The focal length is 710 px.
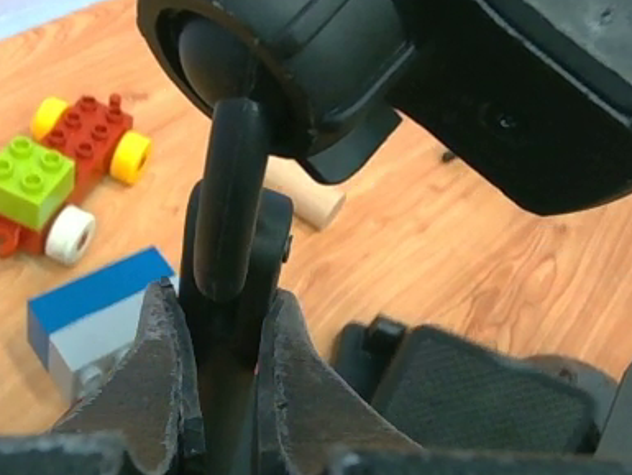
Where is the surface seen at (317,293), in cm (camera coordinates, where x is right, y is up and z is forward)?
(0.0, -2.9, 37.4)

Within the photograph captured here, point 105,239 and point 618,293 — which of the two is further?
point 618,293

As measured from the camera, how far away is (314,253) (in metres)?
0.392

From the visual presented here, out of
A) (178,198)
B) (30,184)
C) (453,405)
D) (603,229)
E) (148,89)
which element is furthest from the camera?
(603,229)

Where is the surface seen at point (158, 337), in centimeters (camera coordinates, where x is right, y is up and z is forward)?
(-2.5, -1.6, 10.9)

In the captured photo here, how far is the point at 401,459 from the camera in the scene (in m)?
0.035

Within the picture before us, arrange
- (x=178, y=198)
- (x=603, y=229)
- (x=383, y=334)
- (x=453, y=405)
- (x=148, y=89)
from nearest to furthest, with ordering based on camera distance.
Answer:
1. (x=453, y=405)
2. (x=383, y=334)
3. (x=178, y=198)
4. (x=148, y=89)
5. (x=603, y=229)

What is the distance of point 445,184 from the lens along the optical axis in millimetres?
462

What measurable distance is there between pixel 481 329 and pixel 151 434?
336 millimetres

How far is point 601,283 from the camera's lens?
1.458ft

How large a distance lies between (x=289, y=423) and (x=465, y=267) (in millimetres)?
349

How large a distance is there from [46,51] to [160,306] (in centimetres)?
36.6

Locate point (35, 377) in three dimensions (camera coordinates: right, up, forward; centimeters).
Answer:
(-12.2, -6.1, 29.8)

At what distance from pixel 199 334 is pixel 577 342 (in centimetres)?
33.5

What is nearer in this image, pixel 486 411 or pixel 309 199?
pixel 486 411

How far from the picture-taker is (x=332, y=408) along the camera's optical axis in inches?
3.41

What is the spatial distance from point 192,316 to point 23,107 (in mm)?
328

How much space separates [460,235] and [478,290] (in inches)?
1.58

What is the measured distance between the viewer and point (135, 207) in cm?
37.5

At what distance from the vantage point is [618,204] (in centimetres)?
50.0

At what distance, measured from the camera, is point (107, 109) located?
14.62 inches

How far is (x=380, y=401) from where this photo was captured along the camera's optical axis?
24.6 centimetres

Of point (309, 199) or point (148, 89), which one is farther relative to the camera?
point (148, 89)
